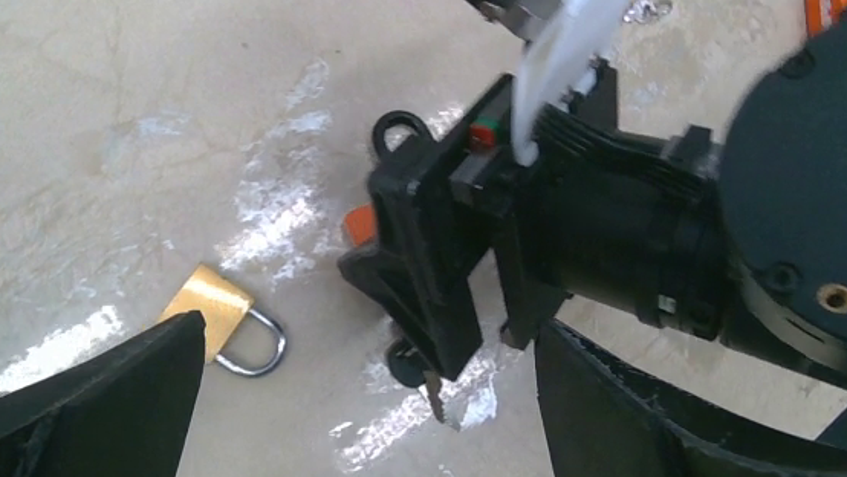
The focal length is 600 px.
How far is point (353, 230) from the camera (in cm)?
29.7
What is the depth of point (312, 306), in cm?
29.2
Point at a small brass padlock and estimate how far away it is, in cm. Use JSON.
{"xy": [208, 294], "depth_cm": 26.9}
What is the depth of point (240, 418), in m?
0.28
